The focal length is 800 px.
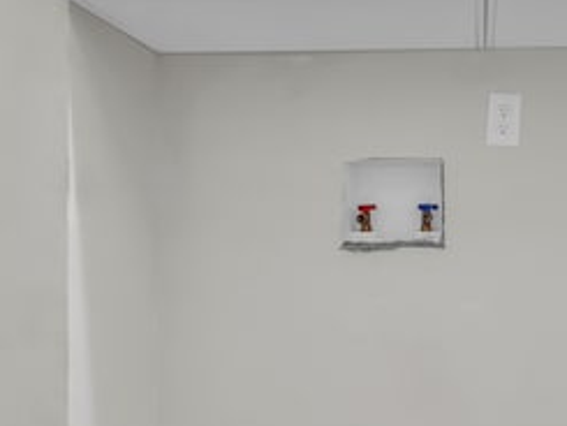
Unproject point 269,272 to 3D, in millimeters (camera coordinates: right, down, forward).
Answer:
(-23, 130, 1795)

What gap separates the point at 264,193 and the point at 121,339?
1.38 ft

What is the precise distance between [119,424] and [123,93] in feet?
2.15

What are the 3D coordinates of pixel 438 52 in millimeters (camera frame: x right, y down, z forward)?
(335, -347, 1711)

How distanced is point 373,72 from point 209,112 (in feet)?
1.22

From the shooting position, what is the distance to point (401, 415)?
1712mm

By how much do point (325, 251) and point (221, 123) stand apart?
0.36 metres

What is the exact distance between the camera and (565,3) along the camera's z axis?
1329mm

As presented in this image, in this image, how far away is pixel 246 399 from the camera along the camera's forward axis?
1.80 metres

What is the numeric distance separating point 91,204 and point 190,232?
0.30 meters

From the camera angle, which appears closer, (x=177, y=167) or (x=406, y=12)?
(x=406, y=12)

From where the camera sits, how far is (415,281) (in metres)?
1.71

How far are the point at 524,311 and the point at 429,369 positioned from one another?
242mm

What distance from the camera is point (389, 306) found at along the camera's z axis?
5.66ft

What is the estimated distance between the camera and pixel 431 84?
171 centimetres

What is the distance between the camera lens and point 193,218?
1.84 meters

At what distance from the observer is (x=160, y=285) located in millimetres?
1855

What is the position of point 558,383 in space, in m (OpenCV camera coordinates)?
(0.59, 0.37, 1.62)

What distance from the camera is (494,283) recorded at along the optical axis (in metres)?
1.67

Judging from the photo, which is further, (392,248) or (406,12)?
(392,248)
